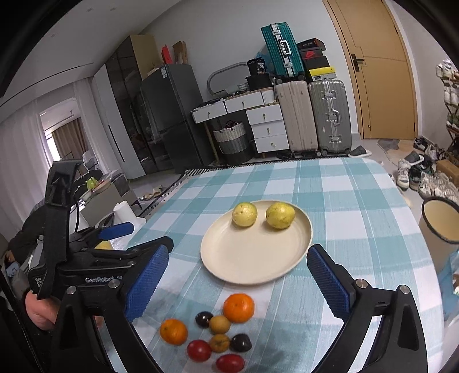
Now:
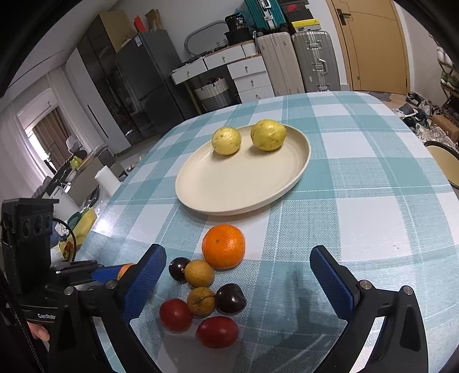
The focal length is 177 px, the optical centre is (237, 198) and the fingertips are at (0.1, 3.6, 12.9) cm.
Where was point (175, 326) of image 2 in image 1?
[198, 358]
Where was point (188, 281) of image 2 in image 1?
[212, 329]
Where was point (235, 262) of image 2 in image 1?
[246, 320]
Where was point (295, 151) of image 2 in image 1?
[301, 232]
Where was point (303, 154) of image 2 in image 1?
[306, 237]
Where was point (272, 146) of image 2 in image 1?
[282, 226]
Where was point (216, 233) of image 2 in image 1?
[235, 299]
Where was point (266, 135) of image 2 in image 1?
[278, 218]
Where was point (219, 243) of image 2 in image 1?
[237, 307]
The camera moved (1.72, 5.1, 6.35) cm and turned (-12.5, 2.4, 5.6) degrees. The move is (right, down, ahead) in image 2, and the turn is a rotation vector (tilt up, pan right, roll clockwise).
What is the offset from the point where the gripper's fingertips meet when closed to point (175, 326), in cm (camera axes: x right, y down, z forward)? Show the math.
In image 1: (198, 358)
Lens distortion: too large to triangulate
Depth by eye ~ 11.1 cm
Right of the camera ~ -5.2 cm
Down from the camera ~ 10.7 cm
Offset = (right, down, depth) - fingertips = (-5.2, 10.7, 11.1) - (0.1, 3.6, 12.9) = (-5.3, 7.1, -1.8) cm
Would closing now pinch that exact spot? no
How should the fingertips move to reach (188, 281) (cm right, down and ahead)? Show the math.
In image 1: (212, 329)
Lens distortion: large, but it has little effect on this depth
Corrected for the turn = (212, 329) rotated by (12.5, -2.4, -5.6) degrees = (218, 279)
Shift in x = 218 - 188 = 30 px
Pixels from centre = 218 - 237 = -19 px
Depth = (focal length * move right - pixels from centre * move ahead) / shift = (177 * 1.72 - (-19) * 6.35) / 30 = (304.44 - (-120.65)) / 30 = 425.09 / 30 = 14.2 cm
Right of the camera ~ -4.4 cm
Down from the camera ~ 7.4 cm
Offset = (right, down, depth) - fingertips = (-4.4, 7.4, 14.2) - (0.1, 3.6, 12.9) = (-4.5, 3.8, 1.3) cm
Would closing now pinch that exact spot? no
